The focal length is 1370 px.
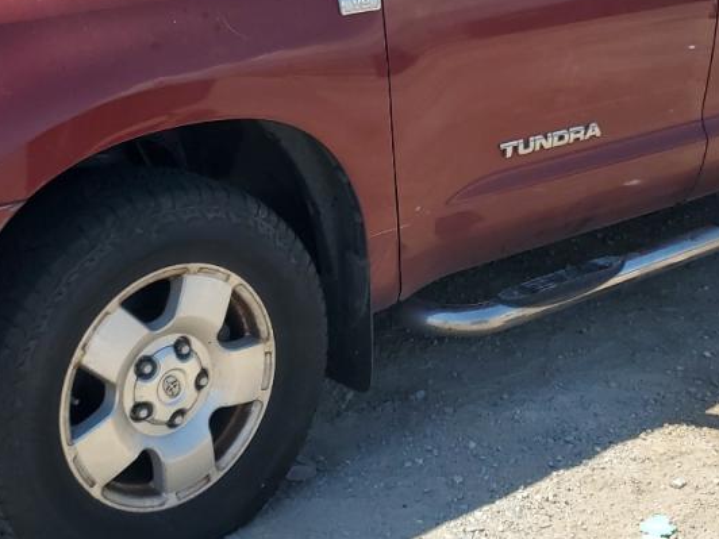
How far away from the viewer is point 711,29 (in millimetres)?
3761

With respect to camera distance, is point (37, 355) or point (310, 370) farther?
point (310, 370)

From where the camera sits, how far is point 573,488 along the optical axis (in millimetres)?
3360

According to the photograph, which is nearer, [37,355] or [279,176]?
[37,355]

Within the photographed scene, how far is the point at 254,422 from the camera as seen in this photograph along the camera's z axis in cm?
303

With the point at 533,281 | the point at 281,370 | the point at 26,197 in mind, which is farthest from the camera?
the point at 533,281

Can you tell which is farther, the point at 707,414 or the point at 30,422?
the point at 707,414

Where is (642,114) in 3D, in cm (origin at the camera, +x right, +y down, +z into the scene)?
(76, -42, 368)

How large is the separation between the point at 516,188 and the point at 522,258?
4.18 feet

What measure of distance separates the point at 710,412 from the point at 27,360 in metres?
1.97

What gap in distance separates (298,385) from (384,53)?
762mm

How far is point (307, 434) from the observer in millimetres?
3289

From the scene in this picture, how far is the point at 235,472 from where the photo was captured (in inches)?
119

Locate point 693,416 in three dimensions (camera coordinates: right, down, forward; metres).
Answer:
(0.89, 0.39, 3.73)

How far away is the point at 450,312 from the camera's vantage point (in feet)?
11.1

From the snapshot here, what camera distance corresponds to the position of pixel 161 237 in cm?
270

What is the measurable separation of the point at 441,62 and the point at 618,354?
1.34m

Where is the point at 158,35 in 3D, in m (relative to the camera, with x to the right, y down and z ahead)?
(-0.39, -0.46, 2.65)

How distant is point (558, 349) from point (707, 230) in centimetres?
57

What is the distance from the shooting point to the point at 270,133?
9.78ft

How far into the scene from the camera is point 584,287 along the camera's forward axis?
11.9 ft

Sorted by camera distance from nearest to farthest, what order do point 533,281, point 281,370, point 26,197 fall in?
point 26,197
point 281,370
point 533,281

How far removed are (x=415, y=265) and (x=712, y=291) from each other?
1710 mm
